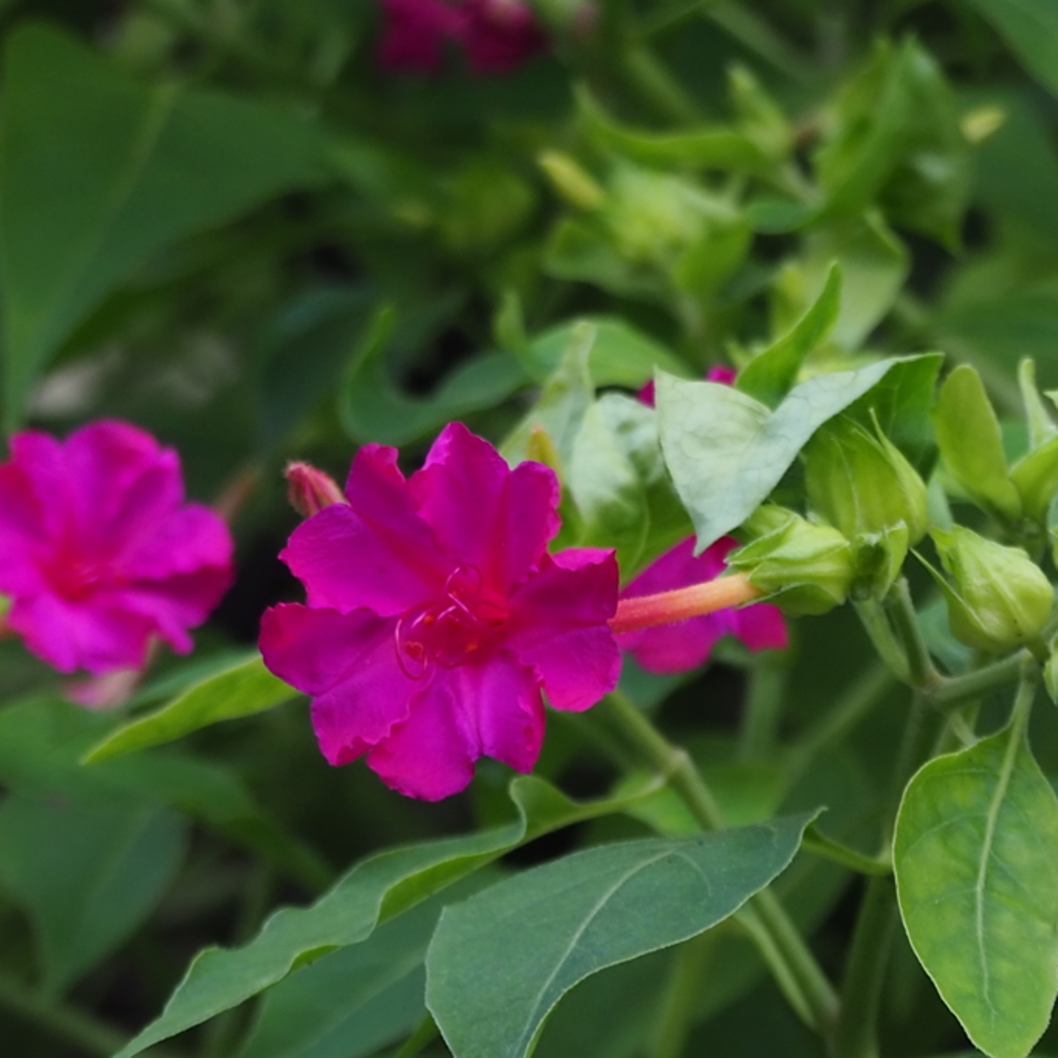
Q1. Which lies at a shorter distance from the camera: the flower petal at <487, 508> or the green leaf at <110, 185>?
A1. The flower petal.

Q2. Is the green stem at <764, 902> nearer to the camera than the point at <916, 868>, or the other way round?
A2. The point at <916, 868>.

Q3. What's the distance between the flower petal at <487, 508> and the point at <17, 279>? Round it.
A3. About 11 cm.

